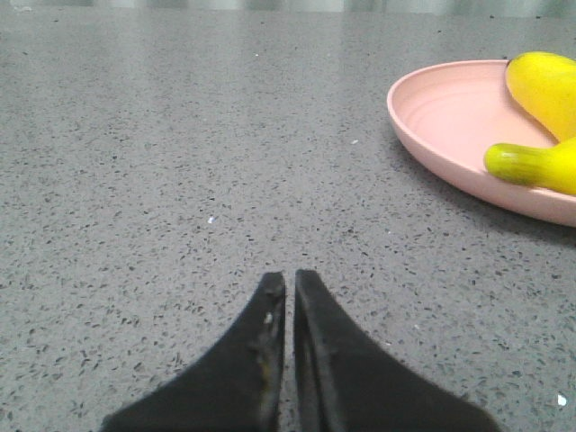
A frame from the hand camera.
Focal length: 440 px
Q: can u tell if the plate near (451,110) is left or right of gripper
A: right
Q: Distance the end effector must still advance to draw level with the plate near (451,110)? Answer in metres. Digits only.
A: 0.227
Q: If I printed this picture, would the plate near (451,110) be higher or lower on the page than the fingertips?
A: higher
